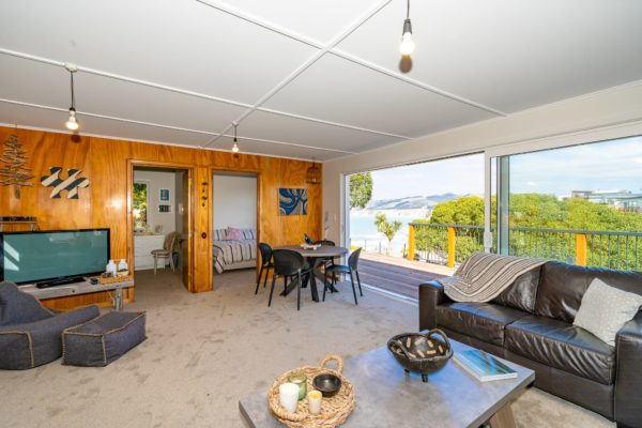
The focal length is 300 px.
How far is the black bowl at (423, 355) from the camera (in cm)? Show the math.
Edge pixels: (392, 337), (428, 381)
True span ≈ 31.8 cm
Span in the image = √((428 - 392)² + (381 - 337)²) = 57 px
Depth = focal length × true span / span in the image = 300 × 31.8 / 57 = 167.4 cm
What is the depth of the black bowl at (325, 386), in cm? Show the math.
Edge pixels: (312, 383), (341, 383)
True span ≈ 14.4 cm
Span in the image = 341 - 312 = 29 px
Depth = focal length × true span / span in the image = 300 × 14.4 / 29 = 149.0 cm
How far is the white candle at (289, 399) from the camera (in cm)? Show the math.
Edge pixels: (289, 382), (289, 412)
True span ≈ 13.0 cm
Span in the image = 412 - 382 = 30 px
Depth = focal length × true span / span in the image = 300 × 13.0 / 30 = 130.0 cm
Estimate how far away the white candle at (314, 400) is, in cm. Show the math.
Edge pixels: (315, 389), (312, 414)
True span ≈ 10.6 cm
Span in the image = √((315 - 312)² + (414 - 389)²) = 25 px
Depth = focal length × true span / span in the image = 300 × 10.6 / 25 = 127.2 cm
